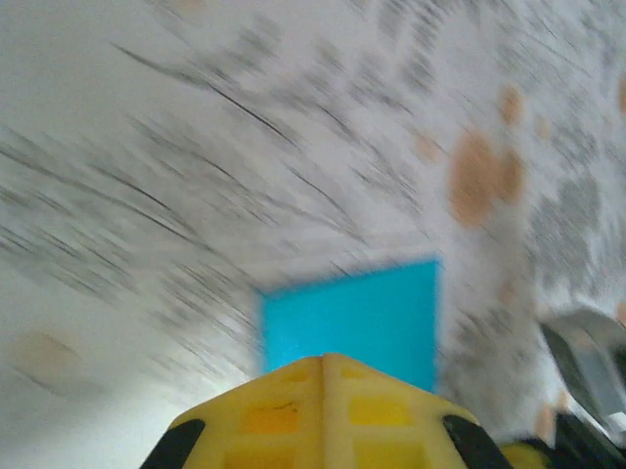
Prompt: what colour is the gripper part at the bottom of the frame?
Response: It's yellow.

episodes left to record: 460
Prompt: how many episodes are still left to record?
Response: 460 episodes

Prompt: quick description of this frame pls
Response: A blurry wrist-cam view of a flat, square-edged object on a patterned pale surface, with the gripper at the bottom and a grey and black object at the right edge.

Prompt: What is the direct line distance between point (301,74) and the spot at (351,313)?
Response: Around 0.084 m

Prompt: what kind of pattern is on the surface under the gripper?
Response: It has grey branch or leaf-like markings with some tan-orange blotches.

Prompt: Depth check: which is nearer the camera, point (568,307) or point (586,448)?
Response: Point (586,448)

